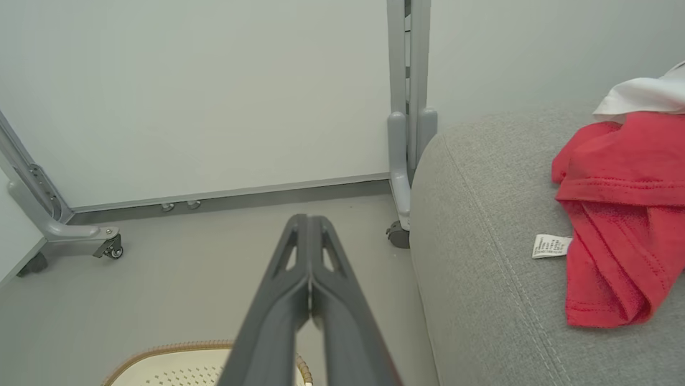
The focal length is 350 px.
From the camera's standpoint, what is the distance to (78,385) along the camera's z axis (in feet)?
1.968

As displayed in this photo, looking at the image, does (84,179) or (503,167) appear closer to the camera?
(503,167)

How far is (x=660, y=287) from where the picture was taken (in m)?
0.229

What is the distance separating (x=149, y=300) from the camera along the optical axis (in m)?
0.750

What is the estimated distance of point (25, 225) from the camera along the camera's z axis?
0.785 meters

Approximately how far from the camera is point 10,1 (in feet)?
2.087

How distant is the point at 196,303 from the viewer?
73.1 cm

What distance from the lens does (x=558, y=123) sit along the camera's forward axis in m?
0.448

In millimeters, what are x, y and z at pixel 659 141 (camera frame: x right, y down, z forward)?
(220, -36, 268)

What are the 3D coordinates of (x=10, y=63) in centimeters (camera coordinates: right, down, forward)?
(-76.5, -30.2, 70.6)

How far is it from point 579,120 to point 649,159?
7.72 inches

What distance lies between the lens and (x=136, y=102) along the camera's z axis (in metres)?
0.778

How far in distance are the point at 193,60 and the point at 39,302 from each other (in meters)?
0.709

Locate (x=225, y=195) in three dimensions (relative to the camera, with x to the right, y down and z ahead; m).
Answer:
(-0.321, 0.008, 0.942)

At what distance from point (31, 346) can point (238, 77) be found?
75.1 cm

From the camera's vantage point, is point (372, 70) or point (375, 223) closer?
point (372, 70)

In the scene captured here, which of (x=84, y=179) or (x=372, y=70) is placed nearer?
(x=372, y=70)

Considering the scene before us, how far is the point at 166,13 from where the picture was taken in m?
0.677

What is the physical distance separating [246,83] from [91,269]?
2.101 ft

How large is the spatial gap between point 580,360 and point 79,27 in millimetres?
955

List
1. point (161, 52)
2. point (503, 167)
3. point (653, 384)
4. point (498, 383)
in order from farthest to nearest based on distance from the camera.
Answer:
point (161, 52) → point (503, 167) → point (498, 383) → point (653, 384)

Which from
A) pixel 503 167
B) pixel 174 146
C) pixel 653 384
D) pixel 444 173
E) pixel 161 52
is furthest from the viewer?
pixel 174 146

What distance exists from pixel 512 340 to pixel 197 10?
75.1 cm
